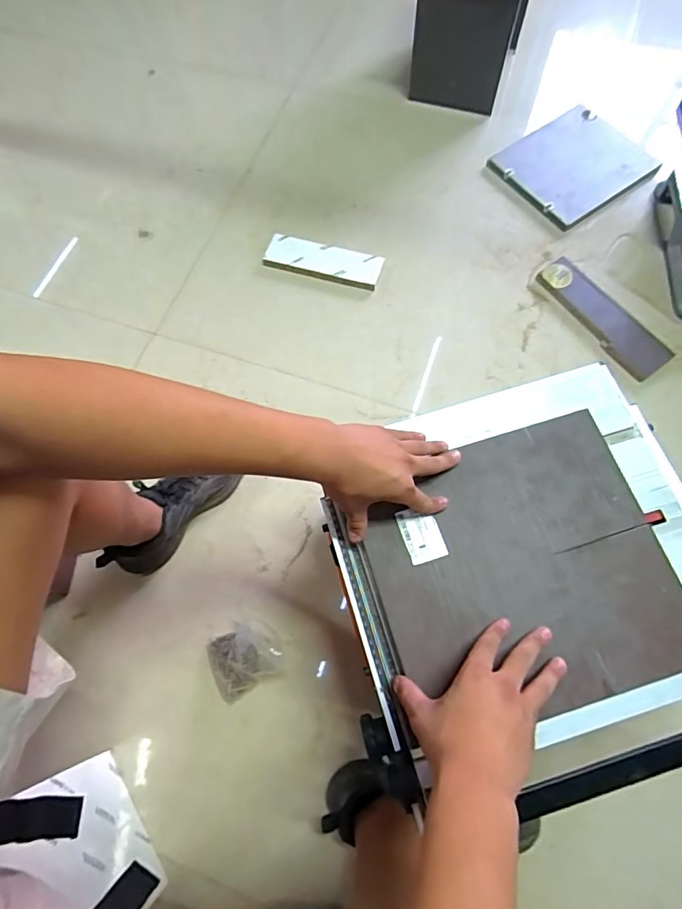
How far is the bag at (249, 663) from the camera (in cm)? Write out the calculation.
Edge pixels: (213, 676), (275, 638)
True size: about 11.8 cm
Apparent size = sqrt((275 - 213)^2 + (676 - 638)^2) = 73 px
Focal length: about 470 px
Distance = focal length * true size / apparent size = 470 * 11.8 / 73 = 76.0 cm
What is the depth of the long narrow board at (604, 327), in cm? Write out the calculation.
Edge pixels: (543, 265), (658, 369)
True size: about 32.2 cm
Apparent size = sqrt((658 - 543)^2 + (369 - 265)^2) = 155 px
Distance = focal length * true size / apparent size = 470 * 32.2 / 155 = 97.6 cm
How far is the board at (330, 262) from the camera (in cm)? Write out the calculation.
Edge pixels: (266, 249), (380, 275)
True size: about 25.9 cm
Apparent size = sqrt((380 - 266)^2 + (275 - 249)^2) = 117 px
Distance = focal length * true size / apparent size = 470 * 25.9 / 117 = 104.0 cm
